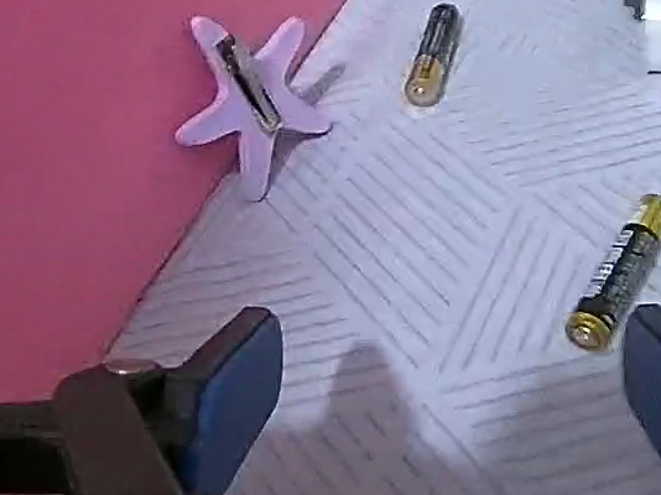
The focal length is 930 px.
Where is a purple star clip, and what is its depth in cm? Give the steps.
Location: (256, 103)
Opposite edges: (252, 199), (254, 53)
Apparent span = sqrt((254 - 252)^2 + (199 - 53)^2) = 146 px
Physical span: about 4.1 cm
Distance from the camera = focal length * physical span / apparent span = 930 * 4.1 / 146 = 26.1 cm
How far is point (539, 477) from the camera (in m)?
0.177
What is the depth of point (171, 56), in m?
0.232
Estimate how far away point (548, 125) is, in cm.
26.3
